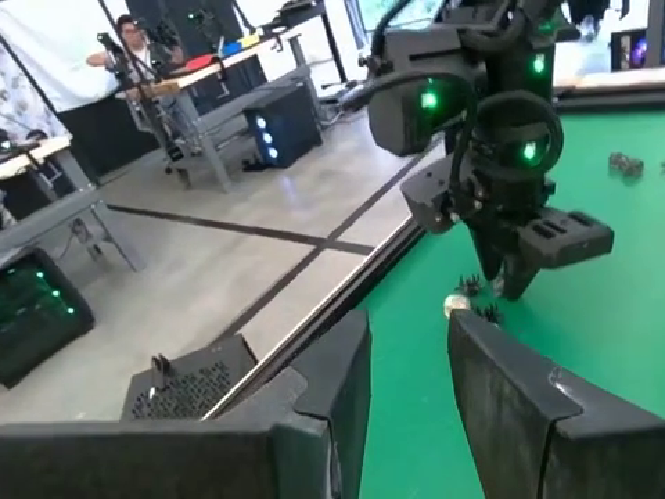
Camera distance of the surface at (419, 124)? 0.28 meters
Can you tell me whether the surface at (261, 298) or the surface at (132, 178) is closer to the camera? the surface at (261, 298)
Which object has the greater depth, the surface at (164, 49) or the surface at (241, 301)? the surface at (164, 49)
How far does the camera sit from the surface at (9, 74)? 3.34 meters
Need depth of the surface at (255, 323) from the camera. 1.88 meters
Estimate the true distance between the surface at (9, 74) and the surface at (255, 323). 2.90 meters
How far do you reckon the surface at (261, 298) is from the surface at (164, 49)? 1.93 meters
